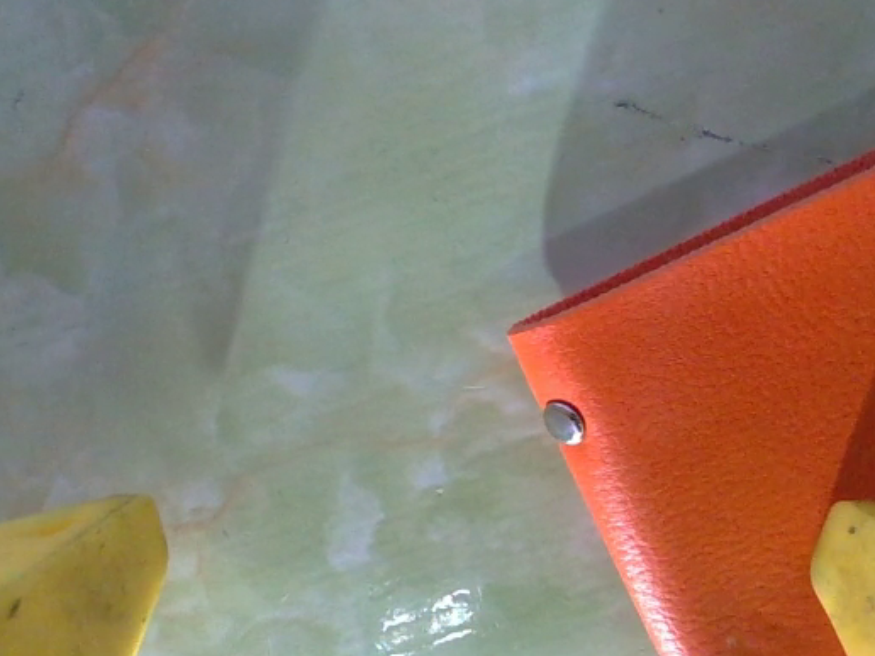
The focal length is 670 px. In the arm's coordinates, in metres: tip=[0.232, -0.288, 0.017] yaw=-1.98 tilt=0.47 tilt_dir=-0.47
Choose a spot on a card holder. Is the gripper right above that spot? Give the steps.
Card holder: pixel (757, 419)
Spot straight below the gripper: (491, 476)
Offset right in the image ≈ 0.035 m
Offset up in the image ≈ 0.012 m
Image right, in the arm's axes = (cos(yaw), sin(yaw)) = (cos(-1.98), sin(-1.98)) = (-0.398, -0.917)
Image up, in the arm's axes = (-sin(yaw), cos(yaw)) = (0.917, -0.398)
Move = offset right × image right + offset up × image up = 0.035 × (-0.398, -0.917) + 0.012 × (0.917, -0.398) = (-0.003, -0.037) m
Goal = tip + move = (0.232, -0.288) + (-0.003, -0.037) = (0.229, -0.325) m
Length of the move = √((-0.003)² + (-0.037)²) = 0.037 m
Lined up (within 0.02 m)? 0.037 ≥ 0.02, so no
